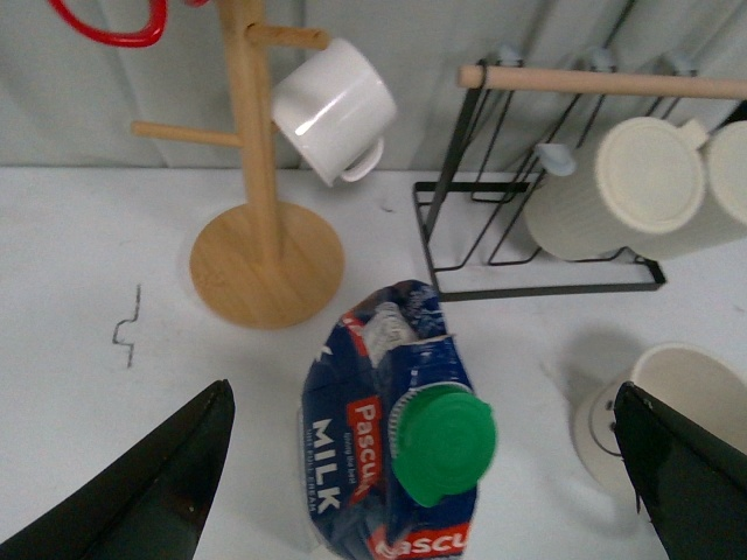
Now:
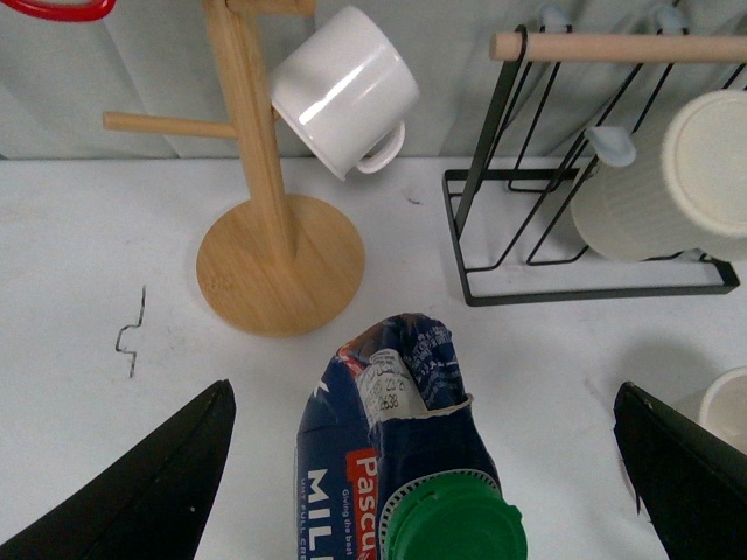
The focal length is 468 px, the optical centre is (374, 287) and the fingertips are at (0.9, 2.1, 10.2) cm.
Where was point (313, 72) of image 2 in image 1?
[308, 93]
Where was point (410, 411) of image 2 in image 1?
[411, 341]
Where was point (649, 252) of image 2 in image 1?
[589, 250]
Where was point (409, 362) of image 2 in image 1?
[404, 313]
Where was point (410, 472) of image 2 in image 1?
[412, 384]
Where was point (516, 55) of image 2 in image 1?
[478, 84]
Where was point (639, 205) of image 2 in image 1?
[579, 210]
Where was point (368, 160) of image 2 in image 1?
[349, 170]
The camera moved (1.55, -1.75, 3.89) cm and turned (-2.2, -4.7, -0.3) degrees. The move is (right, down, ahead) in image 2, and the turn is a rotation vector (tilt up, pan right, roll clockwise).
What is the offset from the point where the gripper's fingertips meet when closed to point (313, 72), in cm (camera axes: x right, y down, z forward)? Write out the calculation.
Same point in image 1: (308, 93)
Lens distortion: small
Corrected for the turn = (308, 93) rotated by (2.2, 4.7, 0.3) degrees = (347, 73)
Parallax in x = 347 - 313 = 34 px
Pixels from centre = 347 - 374 = -27 px
Depth = (focal length * move right - pixels from centre * move ahead) / parallax = (468 * 1.55 - (-27) * 3.89) / 34 = (725.4 - (-105.03)) / 34 = 830.43 / 34 = 24.4 cm
Right of the camera = (x - centre x) * depth / focal length = (313 - 374) * 24.4 / 468 = -3.2 cm
Down from the camera = (y - centre y) * depth / focal length = (72 - 287) * 24.4 / 468 = -11.2 cm
Offset = (right, down, depth) - fingertips = (-3.2, -11.2, 24.4) - (0.9, 2.1, 10.2) = (-4.1, -13.3, 14.2) cm
Would closing now pinch that exact spot? no
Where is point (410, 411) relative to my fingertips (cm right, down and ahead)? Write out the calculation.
Same point in image 1: (411, 341)
Lens distortion: small
Corrected for the turn = (411, 341) rotated by (2.2, 4.7, 0.3) degrees = (450, 324)
Parallax in y = 324 - 411 = -87 px
Pixels from centre = 324 - 287 = 37 px
Depth = (focal length * move down - pixels from centre * move ahead) / parallax = (468 * (-1.75) - 37 * 3.89) / (-87) = (-819 - 143.93) / (-87) = -962.93 / (-87) = 11.1 cm
Right of the camera = (x - centre x) * depth / focal length = (410 - 374) * 11.1 / 468 = 0.9 cm
Down from the camera = (y - centre y) * depth / focal length = (411 - 287) * 11.1 / 468 = 2.9 cm
Offset = (right, down, depth) - fingertips = (0.9, 2.9, 11.1) - (0.9, 2.1, 10.2) = (0.0, 0.8, 0.9) cm
Would closing now pinch that exact spot? maybe
